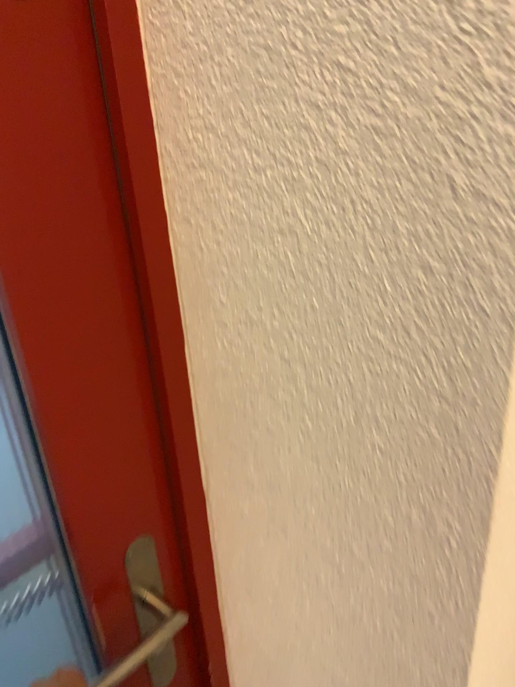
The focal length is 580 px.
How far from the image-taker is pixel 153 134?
1.56 ft

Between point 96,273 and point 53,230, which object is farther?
point 96,273

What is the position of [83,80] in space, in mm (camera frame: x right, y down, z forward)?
(-133, -197, 444)

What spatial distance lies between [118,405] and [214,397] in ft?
0.30

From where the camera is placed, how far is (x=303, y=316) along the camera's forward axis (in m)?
0.43

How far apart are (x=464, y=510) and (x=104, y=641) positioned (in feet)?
1.36

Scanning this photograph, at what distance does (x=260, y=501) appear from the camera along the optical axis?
56 cm

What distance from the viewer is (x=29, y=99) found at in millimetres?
415

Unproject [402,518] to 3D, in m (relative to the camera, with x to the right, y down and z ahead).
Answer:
(0.11, 0.14, 0.43)

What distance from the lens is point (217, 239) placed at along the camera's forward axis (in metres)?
0.47

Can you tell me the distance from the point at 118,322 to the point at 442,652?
381mm

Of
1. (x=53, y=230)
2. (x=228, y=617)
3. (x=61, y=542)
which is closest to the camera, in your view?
(x=53, y=230)

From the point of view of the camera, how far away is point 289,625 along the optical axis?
597 millimetres

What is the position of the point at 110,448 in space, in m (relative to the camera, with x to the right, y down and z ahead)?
(-0.14, 0.11, 0.56)

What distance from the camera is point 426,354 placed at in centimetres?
37

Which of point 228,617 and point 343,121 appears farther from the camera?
point 228,617

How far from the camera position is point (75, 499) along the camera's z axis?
52 centimetres

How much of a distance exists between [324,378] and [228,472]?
8.5 inches

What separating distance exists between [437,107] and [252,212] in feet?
0.52

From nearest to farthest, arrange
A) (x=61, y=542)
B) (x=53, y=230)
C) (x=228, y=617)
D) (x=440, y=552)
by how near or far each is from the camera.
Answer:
(x=440, y=552) < (x=53, y=230) < (x=61, y=542) < (x=228, y=617)

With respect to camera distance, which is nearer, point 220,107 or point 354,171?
point 354,171

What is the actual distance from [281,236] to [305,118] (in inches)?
3.4

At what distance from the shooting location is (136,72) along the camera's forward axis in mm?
447
